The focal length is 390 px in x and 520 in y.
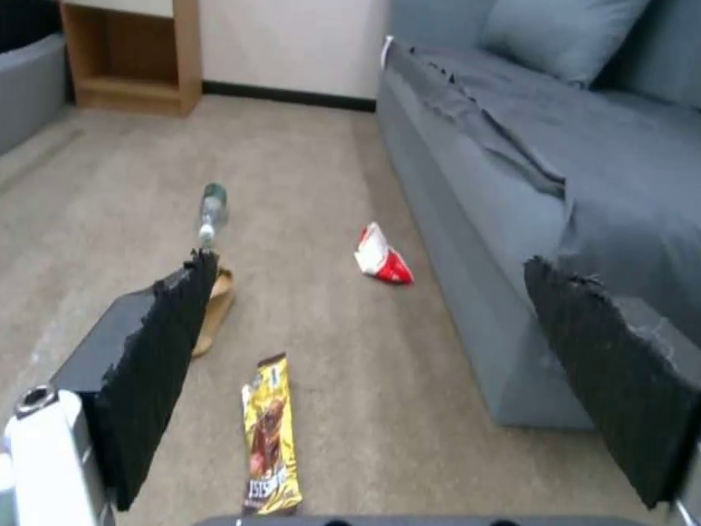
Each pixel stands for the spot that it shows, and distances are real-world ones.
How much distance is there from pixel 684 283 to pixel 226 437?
618mm

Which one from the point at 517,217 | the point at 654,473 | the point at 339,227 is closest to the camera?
the point at 654,473

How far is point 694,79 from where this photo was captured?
1.020 metres

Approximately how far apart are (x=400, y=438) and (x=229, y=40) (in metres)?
1.567

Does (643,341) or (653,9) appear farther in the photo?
(653,9)

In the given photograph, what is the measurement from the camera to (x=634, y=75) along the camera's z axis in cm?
111.8

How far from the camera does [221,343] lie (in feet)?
2.208

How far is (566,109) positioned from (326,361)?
0.645 meters

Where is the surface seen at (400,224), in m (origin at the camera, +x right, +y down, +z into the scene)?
(0.142, -0.080, 1.083)

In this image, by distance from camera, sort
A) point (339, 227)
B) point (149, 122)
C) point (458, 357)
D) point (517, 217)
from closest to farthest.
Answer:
point (517, 217), point (458, 357), point (339, 227), point (149, 122)

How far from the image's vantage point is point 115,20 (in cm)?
154.5

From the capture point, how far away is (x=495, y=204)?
23.57 inches

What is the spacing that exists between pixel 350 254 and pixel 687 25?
99.5 cm

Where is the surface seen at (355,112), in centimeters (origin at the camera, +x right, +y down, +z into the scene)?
(2.3, -53.3, 181.6)

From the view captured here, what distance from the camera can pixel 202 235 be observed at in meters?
0.859

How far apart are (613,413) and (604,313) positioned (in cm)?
1.8

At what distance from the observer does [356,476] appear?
534mm

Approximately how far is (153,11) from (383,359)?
4.136ft

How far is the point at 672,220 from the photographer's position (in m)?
0.466

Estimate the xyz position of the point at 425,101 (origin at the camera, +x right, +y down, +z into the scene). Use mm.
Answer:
(190, -306, 973)

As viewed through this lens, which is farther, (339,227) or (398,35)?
(398,35)

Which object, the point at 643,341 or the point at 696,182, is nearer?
the point at 643,341

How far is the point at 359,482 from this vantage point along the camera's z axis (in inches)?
20.83
